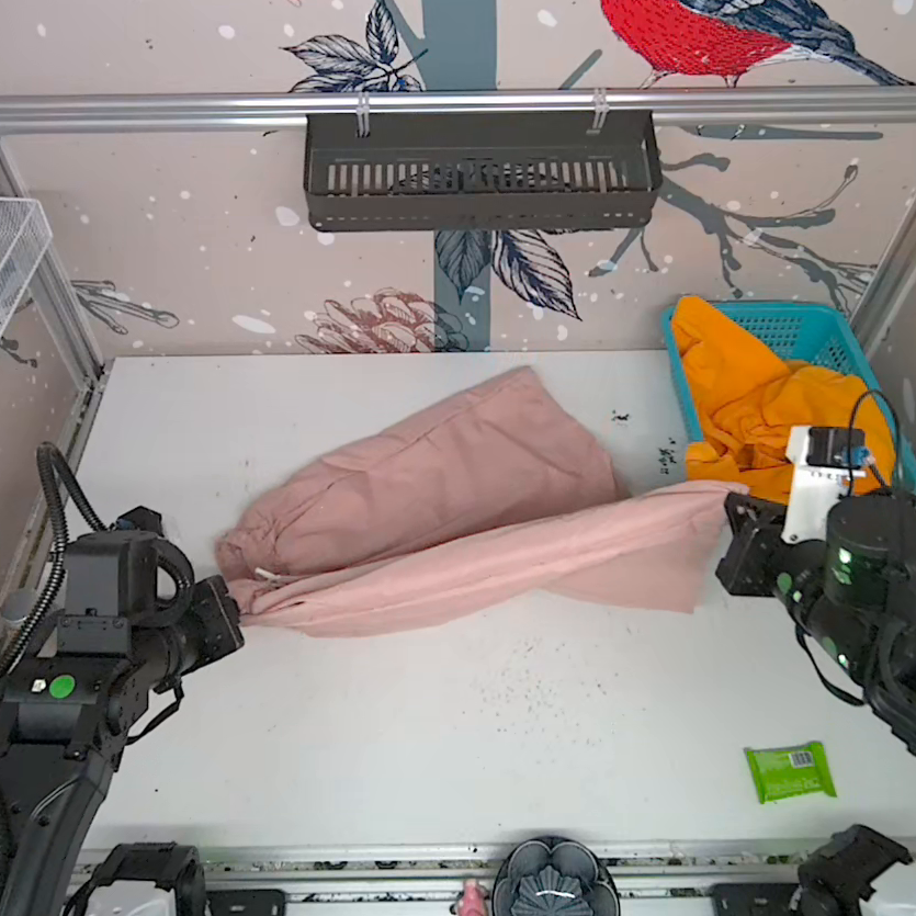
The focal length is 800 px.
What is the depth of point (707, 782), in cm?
83.3
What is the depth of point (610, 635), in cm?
95.1
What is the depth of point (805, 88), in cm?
94.1
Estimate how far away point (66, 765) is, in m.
0.477
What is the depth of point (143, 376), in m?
1.223
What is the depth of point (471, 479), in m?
1.075
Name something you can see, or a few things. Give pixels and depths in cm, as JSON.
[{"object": "green wipes packet", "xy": [802, 769], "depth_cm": 83.3}, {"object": "black hanging shelf basket", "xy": [596, 167], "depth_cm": 95.6}, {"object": "horizontal aluminium frame bar", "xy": [345, 112], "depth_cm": 91.4}, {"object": "black round flower-shaped bowl", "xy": [555, 907], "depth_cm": 75.0}]
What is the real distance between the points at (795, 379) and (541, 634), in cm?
50.1
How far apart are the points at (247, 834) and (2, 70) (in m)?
0.887
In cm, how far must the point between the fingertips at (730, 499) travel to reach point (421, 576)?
28.5
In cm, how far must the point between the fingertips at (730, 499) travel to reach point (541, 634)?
32.6
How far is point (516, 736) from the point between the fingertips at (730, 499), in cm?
35.7
